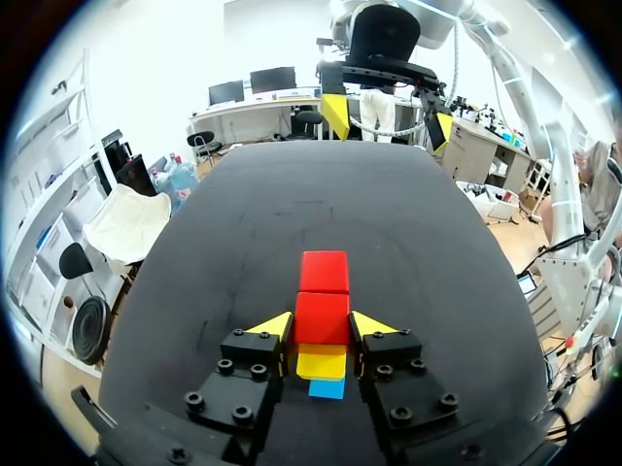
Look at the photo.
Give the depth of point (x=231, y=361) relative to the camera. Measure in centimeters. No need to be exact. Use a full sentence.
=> The estimated depth of point (x=231, y=361) from the camera is 6 cm.
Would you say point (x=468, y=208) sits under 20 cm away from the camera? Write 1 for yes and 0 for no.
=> 0
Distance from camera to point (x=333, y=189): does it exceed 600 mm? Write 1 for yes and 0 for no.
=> 0
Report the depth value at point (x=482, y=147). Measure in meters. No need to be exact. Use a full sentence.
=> From the lens, point (x=482, y=147) is about 1.31 m away.
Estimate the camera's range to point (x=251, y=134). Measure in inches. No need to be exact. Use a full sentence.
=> The distance from the camera to point (x=251, y=134) is 113 in.
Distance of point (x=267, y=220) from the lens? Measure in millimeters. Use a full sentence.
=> Point (x=267, y=220) sits 347 mm from the camera.
